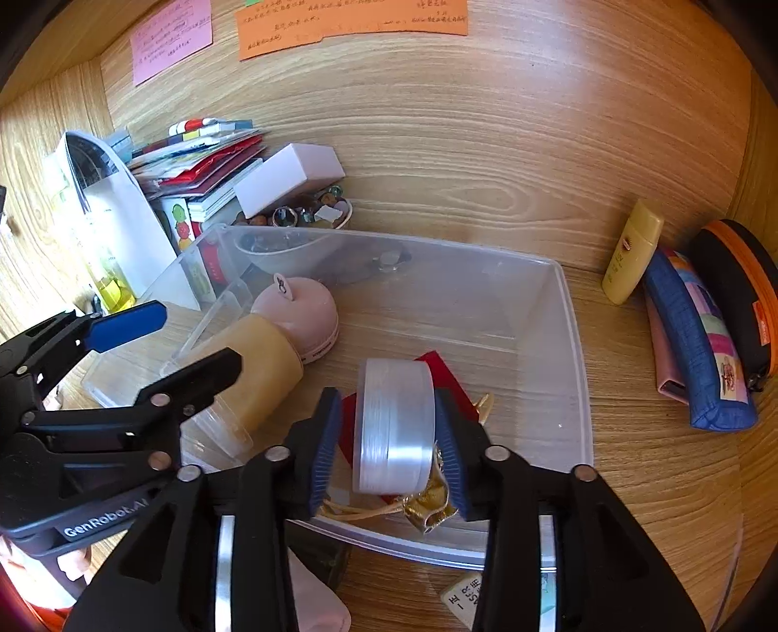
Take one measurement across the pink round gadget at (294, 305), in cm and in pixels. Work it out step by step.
Physical size ≈ 5.8 cm
Edge pixels: (273, 284), (333, 344)
Size in the image = √((333 − 273)² + (344 − 284)²) = 85 px
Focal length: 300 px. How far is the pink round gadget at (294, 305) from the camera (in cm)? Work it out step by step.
Distance from the camera = focal length × physical size / size in the image = 300 × 5.8 / 85 = 20.5 cm
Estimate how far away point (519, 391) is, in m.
0.182
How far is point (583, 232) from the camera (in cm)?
24.2
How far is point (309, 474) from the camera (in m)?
0.069
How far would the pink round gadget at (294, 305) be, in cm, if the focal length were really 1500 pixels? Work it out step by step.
Distance from the camera = focal length × physical size / size in the image = 1500 × 5.8 / 85 = 102.4 cm
